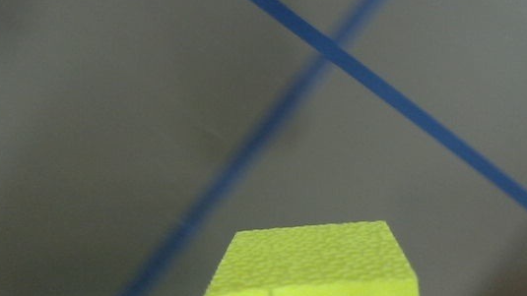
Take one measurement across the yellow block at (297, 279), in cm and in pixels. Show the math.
True size ≈ 5.2 cm
Endpoints: (213, 279), (416, 279)
Apparent size = 416 - 213 = 203 px
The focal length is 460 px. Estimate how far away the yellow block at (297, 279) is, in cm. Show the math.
Distance = focal length × true size / apparent size = 460 × 5.2 / 203 = 11.8 cm
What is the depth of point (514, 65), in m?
0.278
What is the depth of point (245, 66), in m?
0.263
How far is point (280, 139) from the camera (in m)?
0.271
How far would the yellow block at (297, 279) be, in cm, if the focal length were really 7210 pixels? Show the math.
Distance = focal length × true size / apparent size = 7210 × 5.2 / 203 = 184.7 cm
